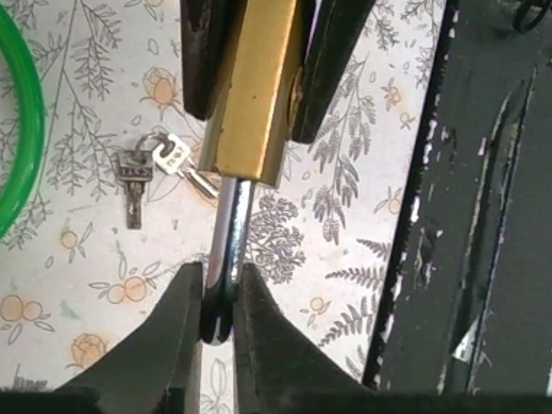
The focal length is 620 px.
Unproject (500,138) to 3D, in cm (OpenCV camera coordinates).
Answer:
(13.7, -4.2, 39.2)

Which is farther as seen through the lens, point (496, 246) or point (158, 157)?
point (496, 246)

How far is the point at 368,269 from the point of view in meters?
0.364

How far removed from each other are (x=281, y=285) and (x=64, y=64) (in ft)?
0.537

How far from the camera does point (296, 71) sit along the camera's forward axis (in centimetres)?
12.2

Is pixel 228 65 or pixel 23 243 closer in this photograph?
pixel 228 65

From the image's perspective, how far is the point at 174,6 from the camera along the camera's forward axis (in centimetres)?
32.2

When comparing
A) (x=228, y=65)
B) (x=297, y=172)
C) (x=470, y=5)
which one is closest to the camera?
(x=228, y=65)

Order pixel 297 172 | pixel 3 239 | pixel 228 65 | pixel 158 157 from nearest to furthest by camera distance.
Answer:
pixel 228 65
pixel 3 239
pixel 158 157
pixel 297 172

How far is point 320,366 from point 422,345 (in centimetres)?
30.7

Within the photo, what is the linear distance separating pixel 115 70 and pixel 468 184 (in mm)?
218

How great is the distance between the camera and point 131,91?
1.033 feet

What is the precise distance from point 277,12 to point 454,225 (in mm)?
294

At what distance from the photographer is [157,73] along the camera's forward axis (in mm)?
319

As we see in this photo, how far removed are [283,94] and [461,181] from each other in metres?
0.287

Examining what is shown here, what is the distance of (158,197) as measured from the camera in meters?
0.321

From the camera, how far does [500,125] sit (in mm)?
393

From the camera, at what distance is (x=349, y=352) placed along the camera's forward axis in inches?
14.21

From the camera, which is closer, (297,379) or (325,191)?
(297,379)

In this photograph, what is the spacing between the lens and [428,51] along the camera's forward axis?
1.230 ft

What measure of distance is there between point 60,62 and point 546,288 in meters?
0.320

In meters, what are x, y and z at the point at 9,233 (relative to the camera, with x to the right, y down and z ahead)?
(-0.131, 0.013, 0.296)

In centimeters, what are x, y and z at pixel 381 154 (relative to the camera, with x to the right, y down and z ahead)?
(6.0, -3.1, 36.6)
